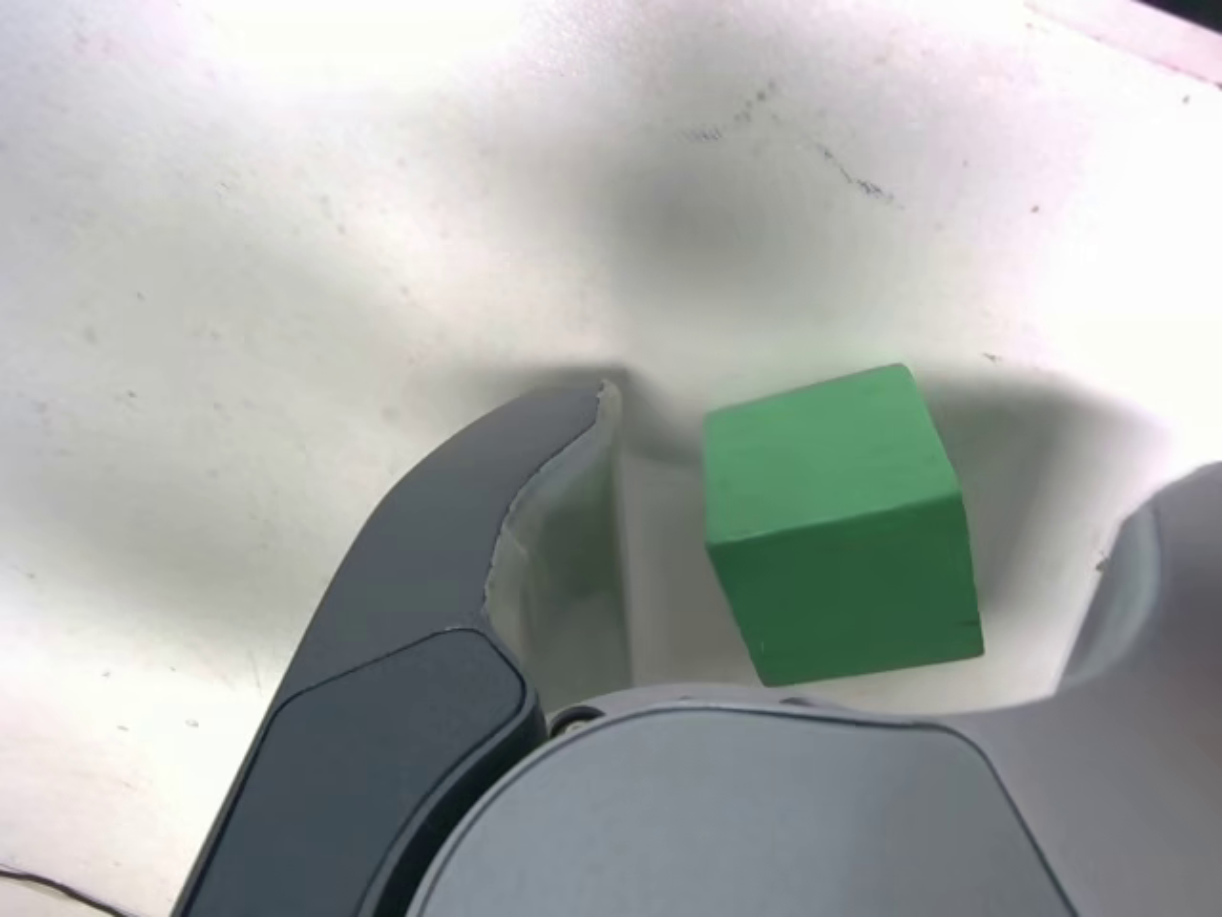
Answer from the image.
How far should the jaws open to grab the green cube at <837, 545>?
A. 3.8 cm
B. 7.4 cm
A

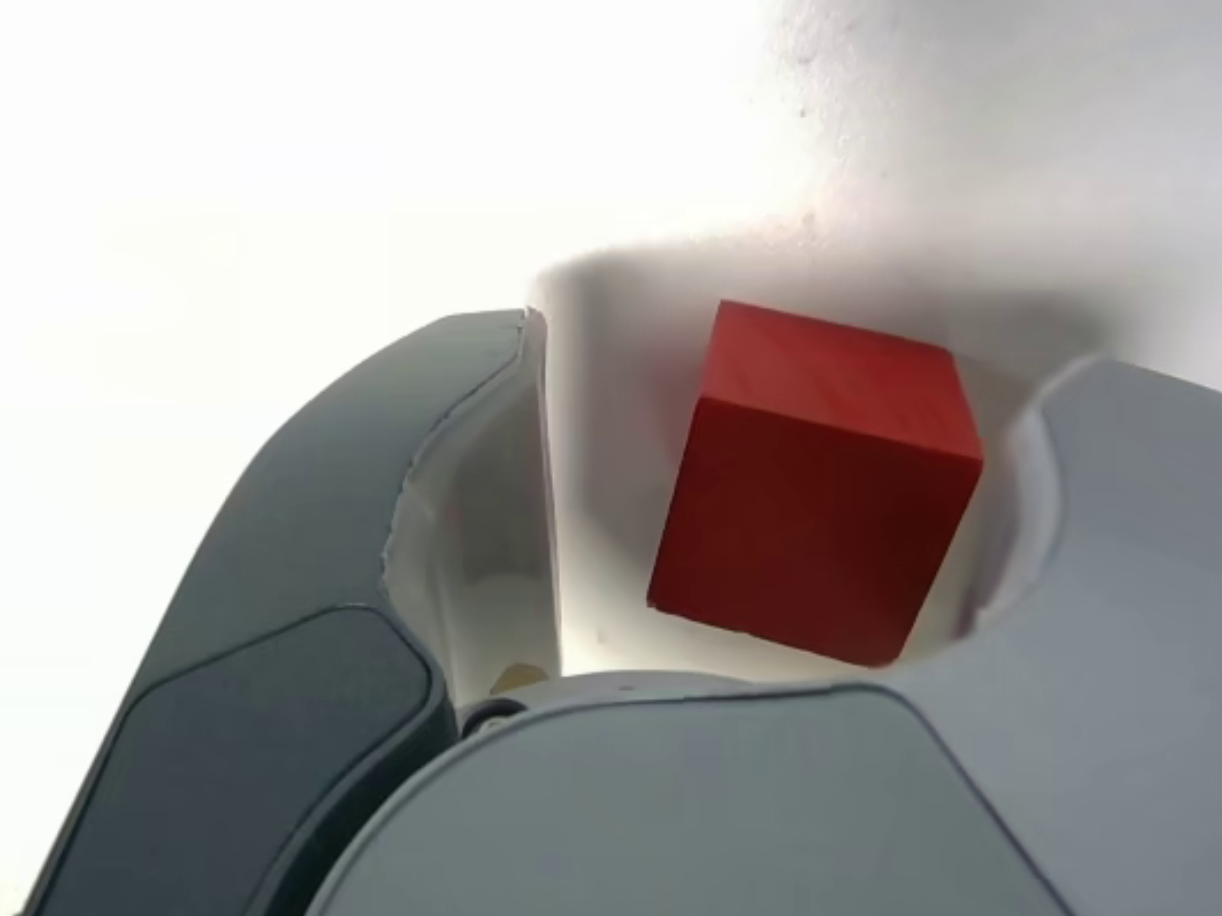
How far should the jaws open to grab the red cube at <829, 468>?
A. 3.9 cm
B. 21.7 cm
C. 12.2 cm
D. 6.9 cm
A

